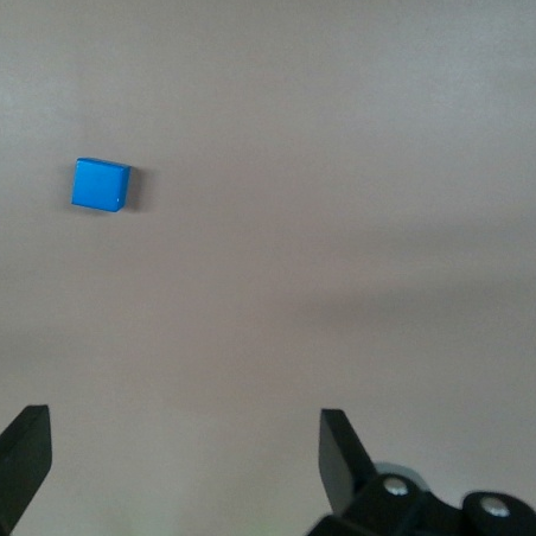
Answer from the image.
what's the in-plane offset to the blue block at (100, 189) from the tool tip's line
left by 11.2 centimetres, up by 9.0 centimetres
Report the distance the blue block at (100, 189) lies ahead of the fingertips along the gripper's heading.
33.2 centimetres
